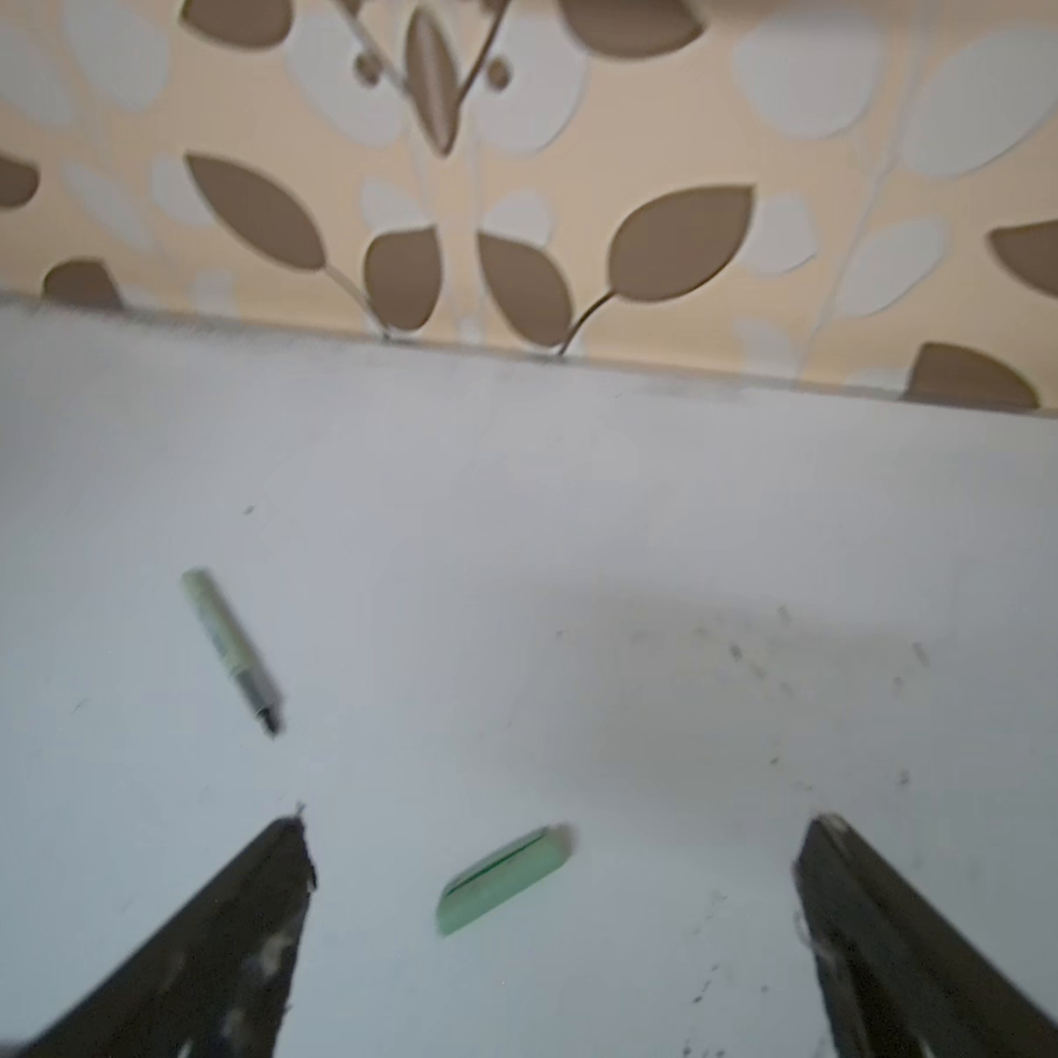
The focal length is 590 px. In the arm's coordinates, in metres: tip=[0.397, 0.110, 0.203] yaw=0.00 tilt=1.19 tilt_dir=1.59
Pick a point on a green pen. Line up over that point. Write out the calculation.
Green pen: at (203, 592)
Spot straight below the gripper: (570, 992)
Gap right in the image ~ -0.224 m
Gap up in the image ~ 0.183 m
Image right, in the arm's axes = (cos(yaw), sin(yaw)) = (cos(0.00), sin(0.00)) = (1.000, 0.000)
Image up, in the arm's axes = (-sin(yaw), cos(yaw)) = (0.000, 1.000)
Move = gap right * image right + gap up * image up = -0.224 * (1.000, 0.000) + 0.183 * (0.000, 1.000) = (-0.224, 0.183) m
Target = tip + move = (0.397, 0.110) + (-0.224, 0.183) = (0.173, 0.293) m
Distance to move = sqrt((-0.224)**2 + 0.183**2) = 0.289 m
Already lined up (within 0.02 m)? 0.289 >= 0.02, so no
